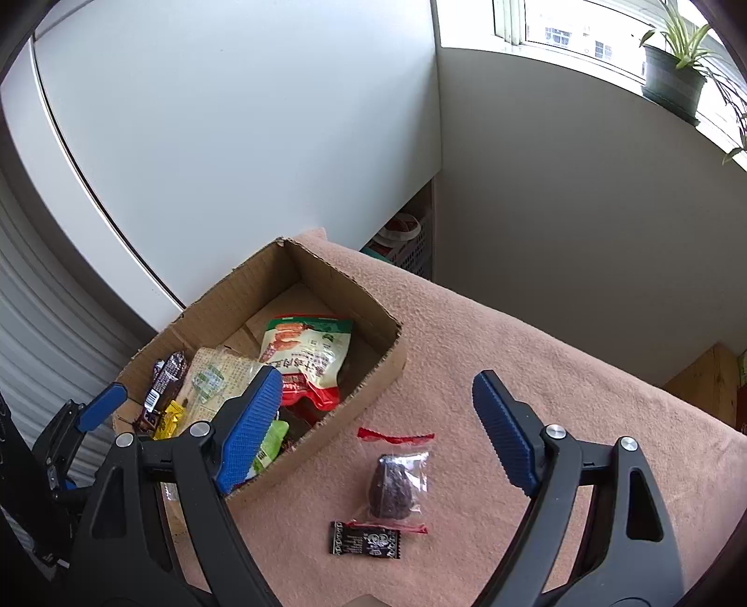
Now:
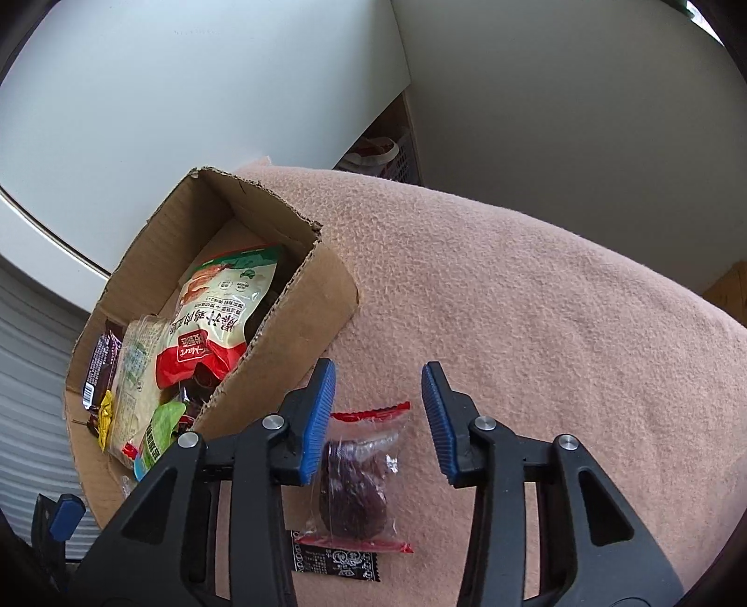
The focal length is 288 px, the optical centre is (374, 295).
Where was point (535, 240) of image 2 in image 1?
[522, 340]
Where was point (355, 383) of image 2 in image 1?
[396, 421]
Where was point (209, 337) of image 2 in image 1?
[308, 380]
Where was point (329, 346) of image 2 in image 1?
[380, 396]
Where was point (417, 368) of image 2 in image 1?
[439, 415]
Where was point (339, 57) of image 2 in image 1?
[390, 144]
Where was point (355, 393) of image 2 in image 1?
[395, 427]
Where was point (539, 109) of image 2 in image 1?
[547, 209]
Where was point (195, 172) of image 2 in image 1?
[281, 240]
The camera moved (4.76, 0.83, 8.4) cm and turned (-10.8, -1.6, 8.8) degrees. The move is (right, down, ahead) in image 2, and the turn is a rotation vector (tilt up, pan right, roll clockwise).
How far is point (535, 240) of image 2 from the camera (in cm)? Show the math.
Same point in image 1: (522, 340)
Lens distortion: too large to triangulate
Estimated depth ≈ 15.7 cm
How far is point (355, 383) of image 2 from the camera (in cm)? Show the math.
Same point in image 1: (396, 421)
Lens distortion: too large to triangulate
Estimated depth ≈ 15.2 cm
